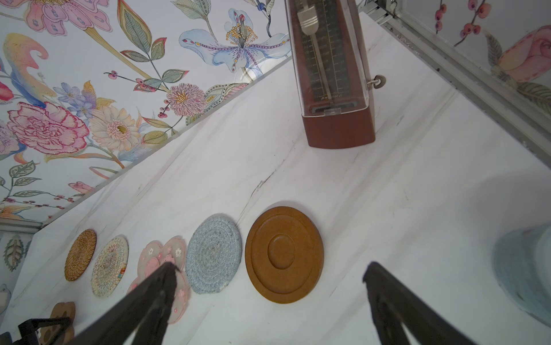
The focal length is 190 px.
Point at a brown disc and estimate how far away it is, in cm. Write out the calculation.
Location: (284, 246)
Edges: (244, 254), (323, 254)
Apparent size = 323 − 244 = 79 px
Physical size ≈ 10.7 cm
Distance = focal length × physical size ÷ apparent size = 190 × 10.7 ÷ 79 = 25.7 cm
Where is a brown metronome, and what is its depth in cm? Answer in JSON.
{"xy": [330, 55], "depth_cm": 18.8}
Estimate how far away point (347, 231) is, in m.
0.236
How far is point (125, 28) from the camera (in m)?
0.339
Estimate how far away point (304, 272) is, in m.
0.233
